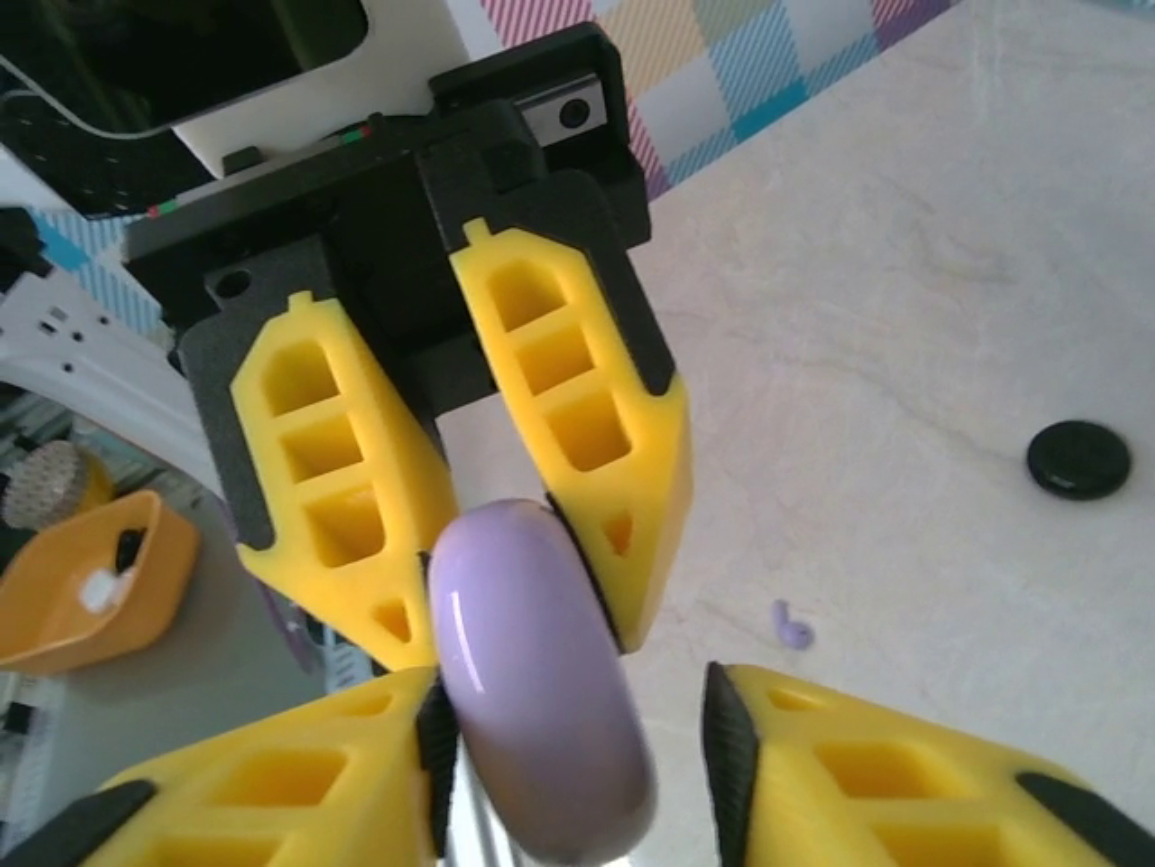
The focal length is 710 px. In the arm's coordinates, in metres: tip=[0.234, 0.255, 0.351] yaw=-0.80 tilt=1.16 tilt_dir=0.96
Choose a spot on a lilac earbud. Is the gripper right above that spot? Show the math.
Lilac earbud: pixel (796, 633)
Going straight down, the gripper lands at: (580, 703)
Error right in the picture ~ -0.006 m, after correcting for the viewing angle (in raw pixels, the point is right of the landing spot)
Error up in the picture ~ 0.139 m
Picture right, in the arm's axes = (cos(yaw), sin(yaw)) = (cos(-0.80), sin(-0.80)) = (0.697, -0.717)
Picture up, in the arm's axes = (-sin(yaw), cos(yaw)) = (0.717, 0.697)
Move = error right * picture right + error up * picture up = -0.006 * (0.697, -0.717) + 0.139 * (0.717, 0.697) = (0.095, 0.101) m
New position = tip + move = (0.234, 0.255) + (0.095, 0.101) = (0.329, 0.356) m
Distance to move = sqrt(0.095**2 + 0.101**2) = 0.139 m
Lined up (within 0.02 m)? 0.139 >= 0.02, so no
